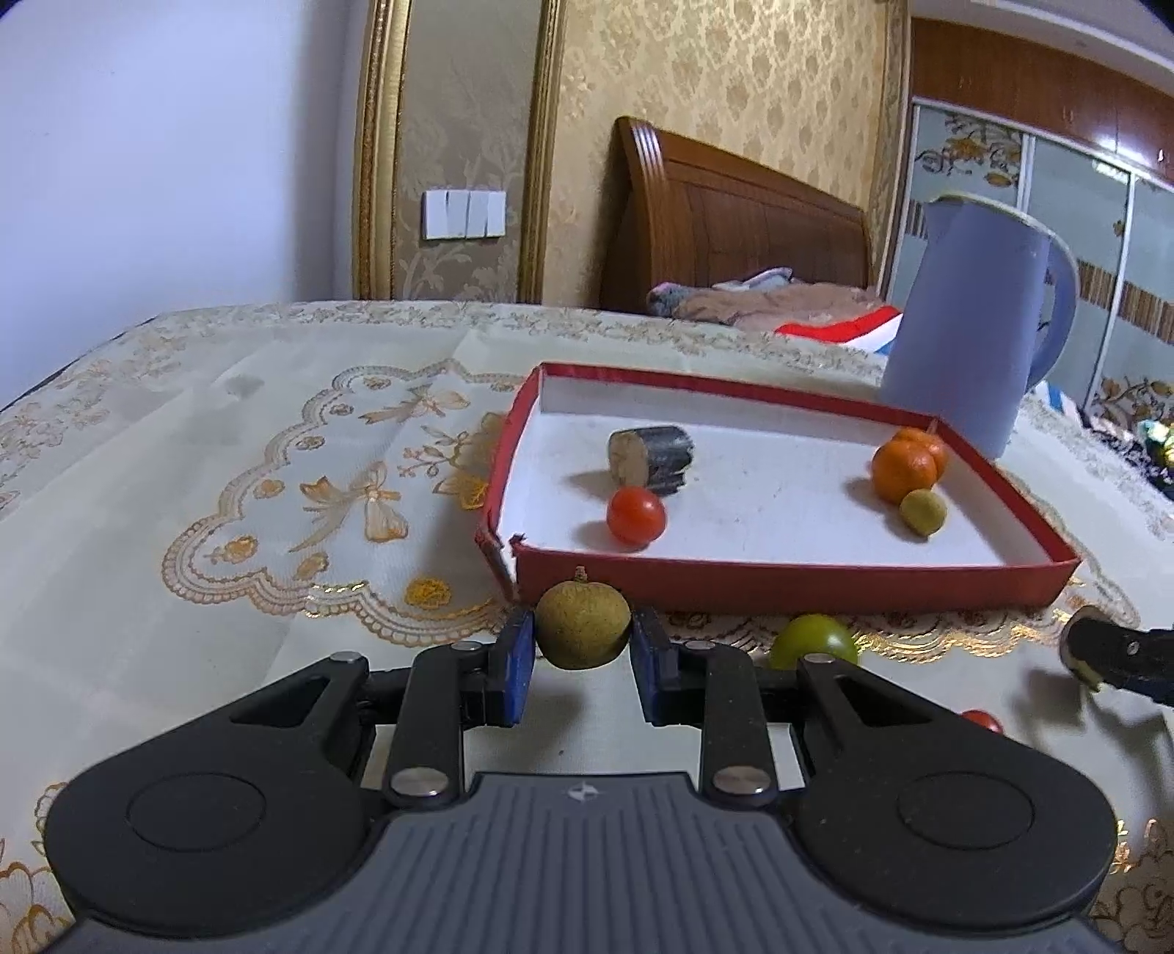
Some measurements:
To guard the small yellow-green fruit at <923, 508> against a sideways collision with the red tomato at <637, 518>, on which side of the small yellow-green fruit at <923, 508> should a bumper go, left or right?
=> left
If your gaze crosses the photo side to side and lands on the red tomato at <637, 518> earlier than the small yellow-green fruit at <923, 508>, which edge is it heading toward, right or left?
=> right
